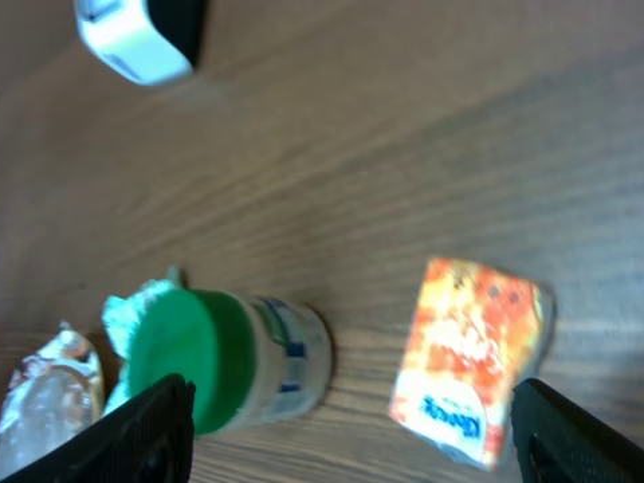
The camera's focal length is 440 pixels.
### Should I tell a person facing the camera to turn to their right from the orange packet at <467, 356> to find the jar at <228, 362>?
Yes

### Viewing this image upside down (turned, not mirrored), which side of the orange packet at <467, 356> is the jar at <228, 362> on, right or left?
Right

